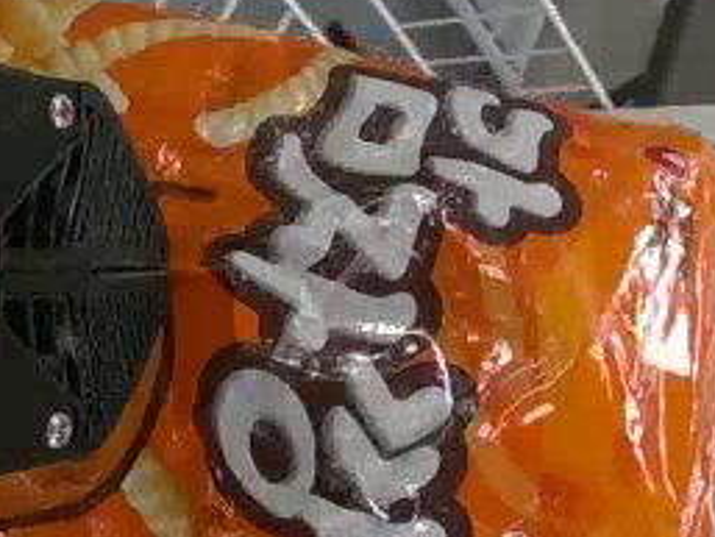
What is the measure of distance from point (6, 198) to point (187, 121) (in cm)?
4.5

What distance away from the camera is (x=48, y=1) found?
19.5 cm

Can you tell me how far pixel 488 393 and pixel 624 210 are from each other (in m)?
0.038

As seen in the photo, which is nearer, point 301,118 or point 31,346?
point 31,346

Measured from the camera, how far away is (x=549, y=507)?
0.162 m

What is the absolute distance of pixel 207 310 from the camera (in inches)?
6.69

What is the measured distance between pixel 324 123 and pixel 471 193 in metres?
0.027

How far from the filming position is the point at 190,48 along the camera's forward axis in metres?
0.189

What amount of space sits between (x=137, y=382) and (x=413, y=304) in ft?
0.135

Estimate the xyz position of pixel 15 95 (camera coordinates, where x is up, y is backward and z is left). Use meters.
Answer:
(0.021, -0.143, 0.041)

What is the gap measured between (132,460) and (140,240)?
3.4cm

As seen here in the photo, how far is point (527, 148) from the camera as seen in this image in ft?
0.579

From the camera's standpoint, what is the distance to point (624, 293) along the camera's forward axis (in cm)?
17.1

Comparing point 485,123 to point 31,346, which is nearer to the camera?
point 31,346

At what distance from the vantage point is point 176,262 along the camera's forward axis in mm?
171

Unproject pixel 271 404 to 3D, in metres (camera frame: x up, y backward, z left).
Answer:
(-0.020, -0.167, 0.012)

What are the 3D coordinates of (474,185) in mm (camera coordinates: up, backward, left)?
(13, -173, -19)

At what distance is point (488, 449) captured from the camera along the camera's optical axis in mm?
163

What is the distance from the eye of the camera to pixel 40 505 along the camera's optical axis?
0.171 metres

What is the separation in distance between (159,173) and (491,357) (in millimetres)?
59
